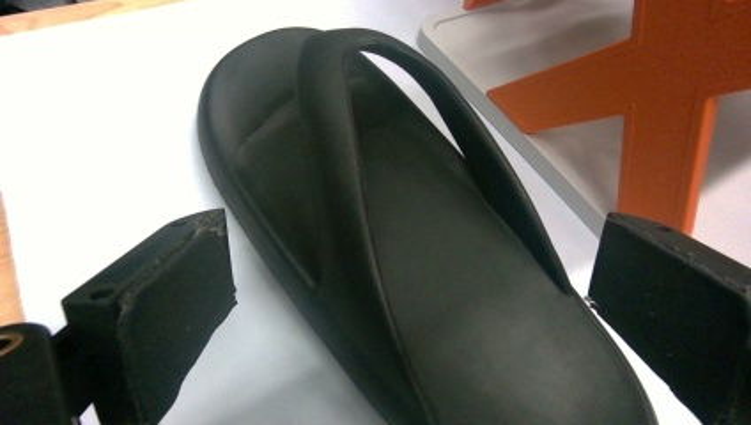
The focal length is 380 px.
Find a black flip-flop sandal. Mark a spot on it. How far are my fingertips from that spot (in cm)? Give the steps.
Where the fingertips would meet: at (410, 234), depth: about 11.2 cm
Black flip-flop sandal: at (390, 220), depth: about 17.6 cm
Ahead = object depth - fingertip depth = 17.6 - 11.2 = 6.4 cm
Right of the fingertips: about -0.3 cm
Down from the fingertips: about -0.3 cm
Total distance = sqrt(ahead^2 + right^2 + down^2) = sqrt(6.4^2 + (-0.3)^2 + (-0.3)^2) = 6.4 cm
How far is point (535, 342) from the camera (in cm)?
15.1
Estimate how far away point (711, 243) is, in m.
0.205
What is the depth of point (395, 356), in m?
0.131
